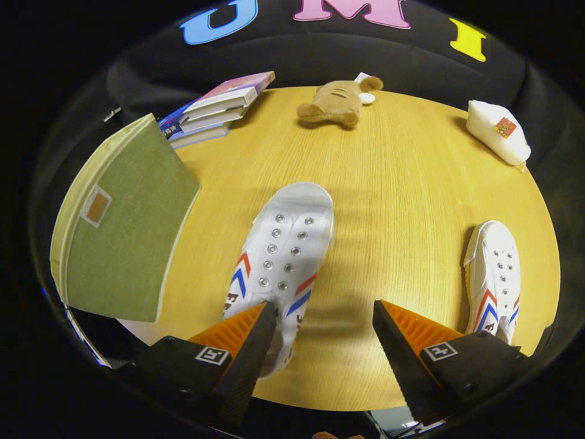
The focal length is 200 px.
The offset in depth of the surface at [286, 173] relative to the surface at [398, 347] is 0.227 meters.
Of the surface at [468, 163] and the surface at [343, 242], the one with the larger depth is the surface at [468, 163].
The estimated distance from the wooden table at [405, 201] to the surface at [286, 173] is 0.181 meters.
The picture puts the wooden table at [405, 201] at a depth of 0.238 meters.
